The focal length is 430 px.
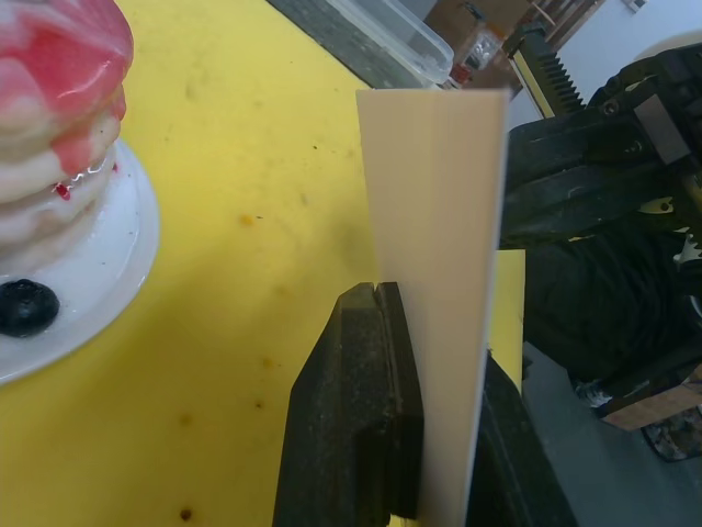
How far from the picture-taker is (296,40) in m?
0.344

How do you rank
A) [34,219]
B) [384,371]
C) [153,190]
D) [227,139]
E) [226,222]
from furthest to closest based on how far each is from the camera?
1. [227,139]
2. [226,222]
3. [153,190]
4. [34,219]
5. [384,371]

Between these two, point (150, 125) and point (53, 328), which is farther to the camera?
point (150, 125)

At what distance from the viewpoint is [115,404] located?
0.114 meters

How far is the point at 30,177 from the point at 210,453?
82 millimetres

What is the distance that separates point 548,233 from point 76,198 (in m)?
0.124

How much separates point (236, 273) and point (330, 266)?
0.048 m

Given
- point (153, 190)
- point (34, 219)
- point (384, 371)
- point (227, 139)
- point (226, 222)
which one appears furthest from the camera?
point (227, 139)

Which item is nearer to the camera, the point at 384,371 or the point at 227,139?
the point at 384,371

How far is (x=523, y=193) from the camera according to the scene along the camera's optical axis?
0.360ft

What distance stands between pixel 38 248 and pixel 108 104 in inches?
1.58

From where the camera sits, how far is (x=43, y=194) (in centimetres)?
9.9

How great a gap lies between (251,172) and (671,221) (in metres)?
0.167

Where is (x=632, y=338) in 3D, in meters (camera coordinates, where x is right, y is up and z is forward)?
(0.616, -0.165, 0.938)

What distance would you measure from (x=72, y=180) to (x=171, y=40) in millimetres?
166

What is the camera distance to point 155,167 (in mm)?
173

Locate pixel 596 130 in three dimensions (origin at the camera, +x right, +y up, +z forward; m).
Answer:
(0.069, 0.038, 0.121)

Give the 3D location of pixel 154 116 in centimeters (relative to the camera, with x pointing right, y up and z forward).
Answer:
(-8.8, 6.5, 19.1)

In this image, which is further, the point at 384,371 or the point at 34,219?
the point at 34,219

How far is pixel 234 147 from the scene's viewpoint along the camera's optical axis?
210 millimetres

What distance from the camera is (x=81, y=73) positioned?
9.3cm

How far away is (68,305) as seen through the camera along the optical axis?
11.2 centimetres

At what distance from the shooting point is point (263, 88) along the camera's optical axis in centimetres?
26.0
